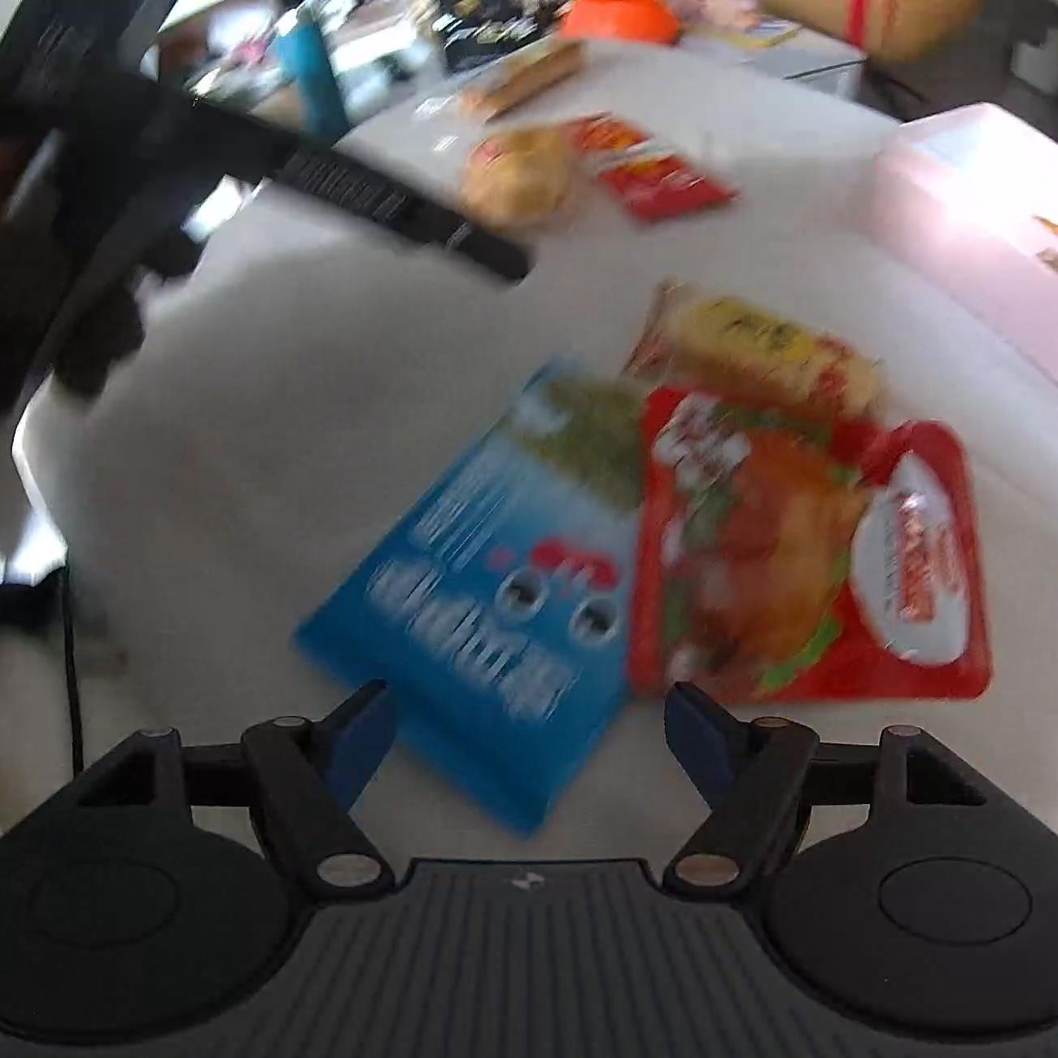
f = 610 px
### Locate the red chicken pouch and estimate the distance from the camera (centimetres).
(804, 562), 16.7 cm

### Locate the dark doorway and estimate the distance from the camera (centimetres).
not visible

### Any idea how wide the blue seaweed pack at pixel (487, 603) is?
about 10.9 cm

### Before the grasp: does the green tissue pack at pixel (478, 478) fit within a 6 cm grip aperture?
not in view

